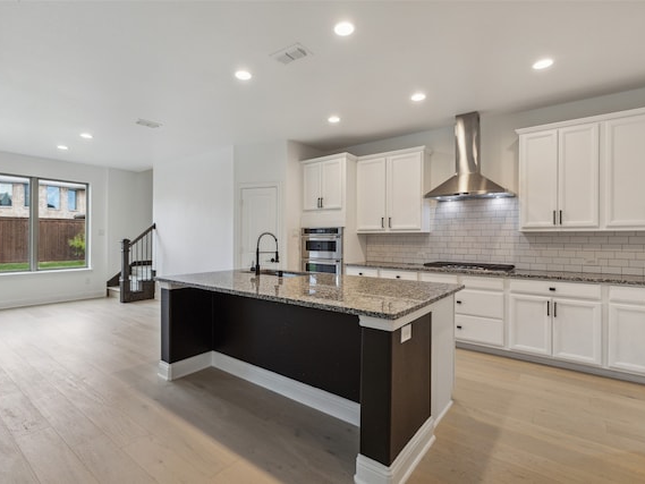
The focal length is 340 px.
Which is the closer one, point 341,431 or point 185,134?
point 341,431

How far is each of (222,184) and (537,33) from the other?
4.63m

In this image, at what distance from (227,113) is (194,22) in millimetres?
1783

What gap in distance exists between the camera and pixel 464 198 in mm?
4402

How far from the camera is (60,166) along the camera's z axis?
6.54 metres

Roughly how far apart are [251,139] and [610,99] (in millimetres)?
4342

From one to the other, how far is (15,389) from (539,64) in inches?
206

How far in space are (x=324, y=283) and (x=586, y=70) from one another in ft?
9.74

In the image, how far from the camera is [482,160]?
4310mm

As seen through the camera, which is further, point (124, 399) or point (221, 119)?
point (221, 119)

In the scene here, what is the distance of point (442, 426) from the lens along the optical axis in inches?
93.7

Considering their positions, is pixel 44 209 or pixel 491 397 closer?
pixel 491 397

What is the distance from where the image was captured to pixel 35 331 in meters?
4.51

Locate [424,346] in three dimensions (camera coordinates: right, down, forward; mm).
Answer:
(632, 649, 2136)

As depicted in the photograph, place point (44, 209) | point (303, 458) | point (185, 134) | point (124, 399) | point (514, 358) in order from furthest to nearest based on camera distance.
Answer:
point (44, 209) → point (185, 134) → point (514, 358) → point (124, 399) → point (303, 458)

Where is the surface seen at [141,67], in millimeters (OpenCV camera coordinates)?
(-1591, -1529, 2919)

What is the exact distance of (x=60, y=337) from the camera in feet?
14.0

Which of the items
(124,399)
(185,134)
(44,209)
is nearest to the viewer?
(124,399)

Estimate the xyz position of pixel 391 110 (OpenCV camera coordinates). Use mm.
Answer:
(797, -1529, 3969)

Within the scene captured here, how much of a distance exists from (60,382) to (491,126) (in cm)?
530

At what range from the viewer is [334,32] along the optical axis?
246 centimetres

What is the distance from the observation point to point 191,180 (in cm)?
628

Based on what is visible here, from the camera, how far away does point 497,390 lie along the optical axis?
2952mm
